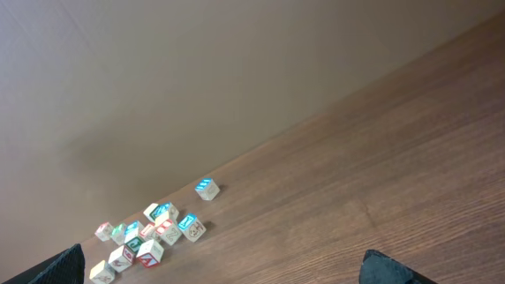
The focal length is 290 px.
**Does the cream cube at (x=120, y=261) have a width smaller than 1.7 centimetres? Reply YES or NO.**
NO.

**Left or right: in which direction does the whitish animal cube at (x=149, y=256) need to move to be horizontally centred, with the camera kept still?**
Right.

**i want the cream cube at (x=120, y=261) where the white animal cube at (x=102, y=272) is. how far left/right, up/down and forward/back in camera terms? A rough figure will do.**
Left by 3 centimetres, down by 2 centimetres, back by 1 centimetre.

